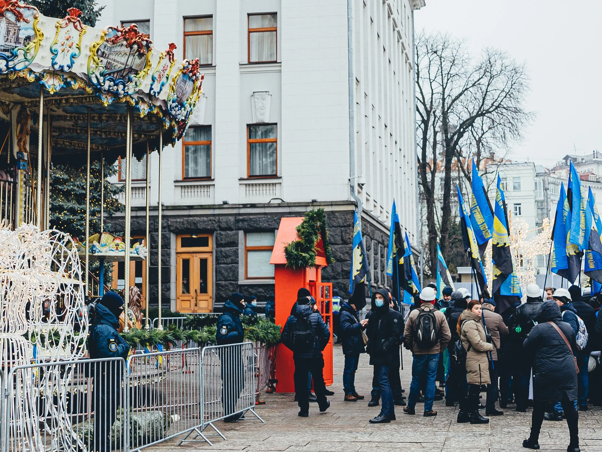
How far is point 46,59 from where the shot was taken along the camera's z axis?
15.1m

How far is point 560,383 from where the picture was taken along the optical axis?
34.3ft

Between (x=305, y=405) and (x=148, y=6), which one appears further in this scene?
(x=148, y=6)

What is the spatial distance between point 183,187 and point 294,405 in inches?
636

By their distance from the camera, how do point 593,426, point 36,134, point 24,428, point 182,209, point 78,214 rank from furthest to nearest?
point 182,209, point 78,214, point 36,134, point 593,426, point 24,428

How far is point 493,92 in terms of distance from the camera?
4857cm

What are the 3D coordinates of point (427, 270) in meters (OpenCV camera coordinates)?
(8.13, 2.81, 60.76)

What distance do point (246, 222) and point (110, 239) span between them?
10204 millimetres

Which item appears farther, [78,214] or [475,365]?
[78,214]

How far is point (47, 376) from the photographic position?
904 cm

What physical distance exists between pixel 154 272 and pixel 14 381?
22.5 metres

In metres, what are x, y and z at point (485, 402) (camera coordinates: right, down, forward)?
(3.01, 2.84, 15.49)

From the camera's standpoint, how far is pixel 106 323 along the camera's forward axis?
35.6 ft

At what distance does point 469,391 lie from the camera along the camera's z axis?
13.2 meters

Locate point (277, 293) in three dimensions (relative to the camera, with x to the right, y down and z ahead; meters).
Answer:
(-0.49, 1.42, 20.64)

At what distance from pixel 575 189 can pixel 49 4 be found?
659 inches

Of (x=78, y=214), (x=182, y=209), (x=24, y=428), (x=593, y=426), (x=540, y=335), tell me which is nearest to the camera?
(x=24, y=428)

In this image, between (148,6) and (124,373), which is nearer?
(124,373)

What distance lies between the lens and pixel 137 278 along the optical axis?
30.4 m

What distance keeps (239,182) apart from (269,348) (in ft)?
43.6

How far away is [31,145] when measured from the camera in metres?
19.6

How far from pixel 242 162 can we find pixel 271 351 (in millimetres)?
13489

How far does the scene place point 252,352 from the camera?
14674 millimetres
